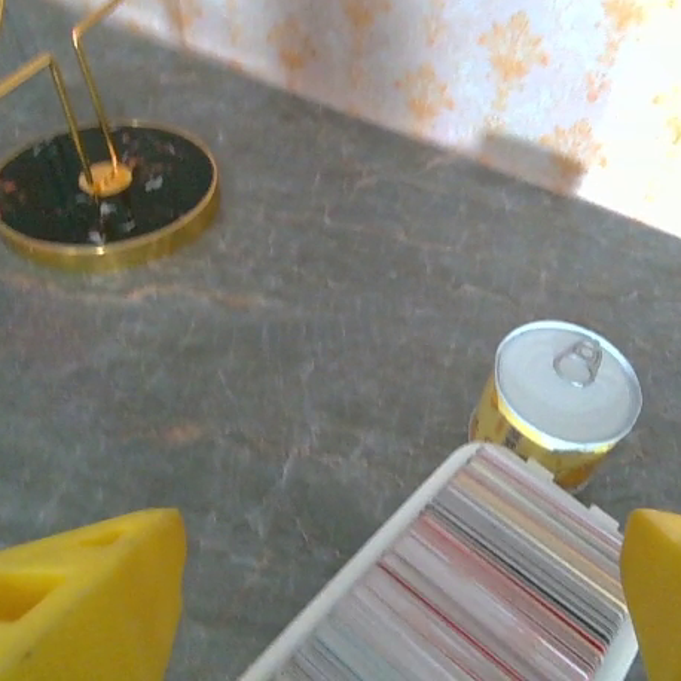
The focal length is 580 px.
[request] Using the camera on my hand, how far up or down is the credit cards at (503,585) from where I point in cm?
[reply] 11.9 cm down.
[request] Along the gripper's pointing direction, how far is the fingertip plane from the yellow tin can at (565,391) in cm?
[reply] Looks like 17.4 cm.
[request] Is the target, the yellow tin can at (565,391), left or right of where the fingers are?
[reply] Right, no doubt.
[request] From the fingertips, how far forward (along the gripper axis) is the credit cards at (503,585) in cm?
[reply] About 8.9 cm along the axis.
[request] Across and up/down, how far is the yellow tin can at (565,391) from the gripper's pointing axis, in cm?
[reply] Move 7.9 cm right and 8.5 cm down.
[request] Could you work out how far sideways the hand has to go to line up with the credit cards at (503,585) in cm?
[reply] From here, 3.8 cm right.
